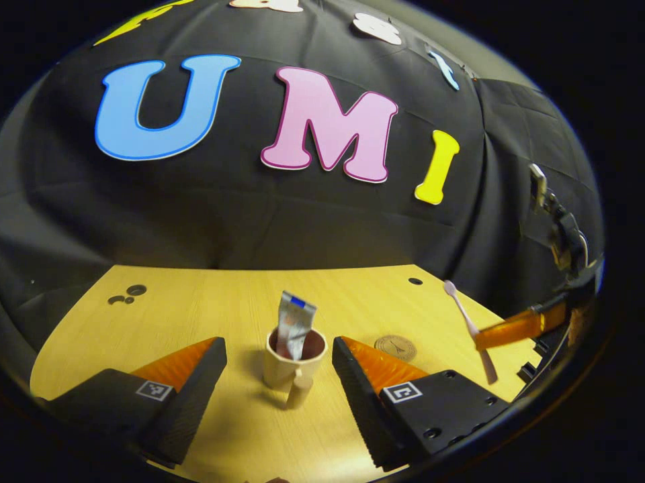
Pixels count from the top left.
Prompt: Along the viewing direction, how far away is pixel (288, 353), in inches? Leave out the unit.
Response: 8.6

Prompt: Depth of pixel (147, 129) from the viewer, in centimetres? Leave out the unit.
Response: 27.1

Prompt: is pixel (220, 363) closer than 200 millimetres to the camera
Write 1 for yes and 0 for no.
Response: 1

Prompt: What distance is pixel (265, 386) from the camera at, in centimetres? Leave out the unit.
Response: 24.0

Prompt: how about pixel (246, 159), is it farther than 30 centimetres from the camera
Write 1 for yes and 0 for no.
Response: 1

